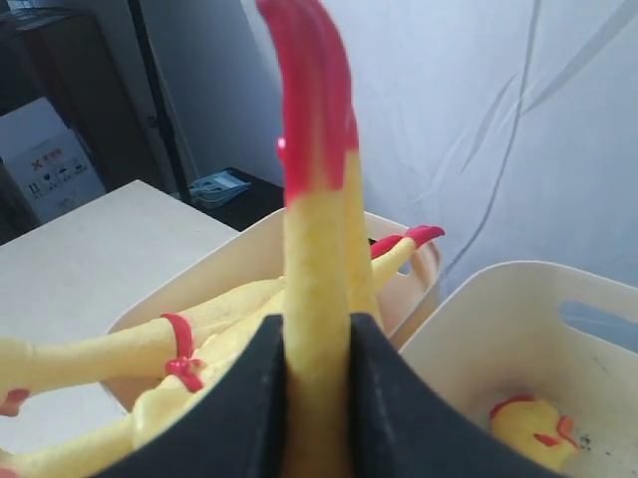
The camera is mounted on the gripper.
1. What's the camera's distance to the spot at pixel <544, 134>?
[A] 0.905 m
[B] 0.458 m
B
2. What's the camera's distance to the spot at pixel <563, 167>?
[A] 0.322 m
[B] 0.459 m
B
3. What's the camera's distance to the spot at pixel <80, 393>?
[A] 0.292 m
[B] 0.503 m
[C] 0.170 m
B
4. What's the camera's distance to the spot at pixel <383, 76>?
[A] 0.577 m
[B] 1.081 m
[C] 3.797 m
[D] 2.026 m
A
5. What's the camera's distance to the spot at pixel <479, 281>?
[A] 0.075 m
[B] 0.164 m
[C] 0.035 m
[D] 0.356 m
D
6. What's the camera's distance to the spot at pixel <580, 199>?
[A] 0.128 m
[B] 0.196 m
[C] 0.462 m
[D] 0.301 m
C
